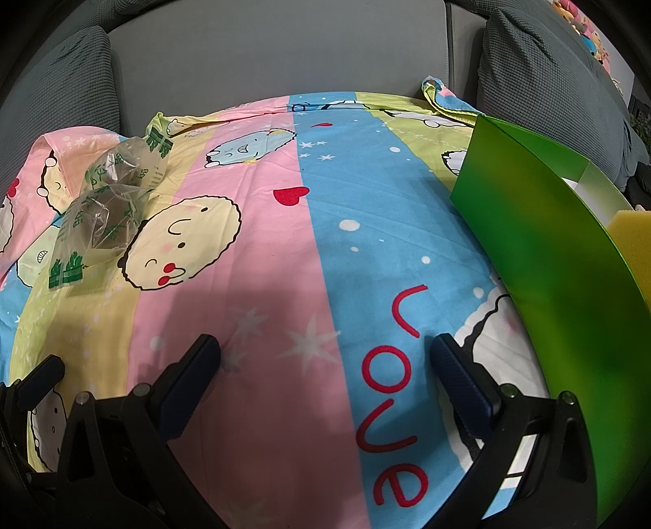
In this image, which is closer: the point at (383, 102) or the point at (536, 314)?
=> the point at (536, 314)
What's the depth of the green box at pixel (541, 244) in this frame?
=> roughly 8.9 centimeters
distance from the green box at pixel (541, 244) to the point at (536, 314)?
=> roughly 3.7 centimeters
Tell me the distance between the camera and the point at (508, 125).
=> roughly 11.6 centimeters
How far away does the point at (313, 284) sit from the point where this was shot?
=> roughly 12.9 centimeters
